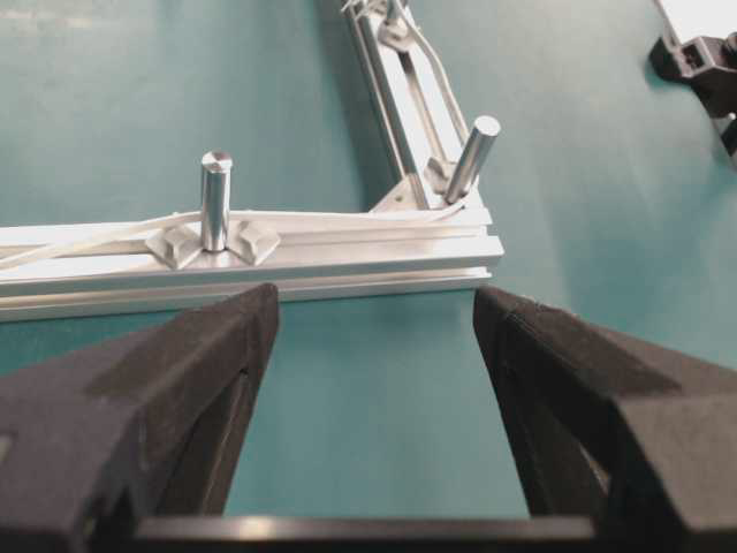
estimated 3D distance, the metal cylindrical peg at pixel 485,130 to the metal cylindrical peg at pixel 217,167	12.7 cm
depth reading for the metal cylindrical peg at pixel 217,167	29.5 cm
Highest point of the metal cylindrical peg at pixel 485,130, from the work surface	8.4 cm
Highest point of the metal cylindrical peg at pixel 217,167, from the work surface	8.4 cm
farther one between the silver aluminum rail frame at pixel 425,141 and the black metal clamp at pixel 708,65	the black metal clamp
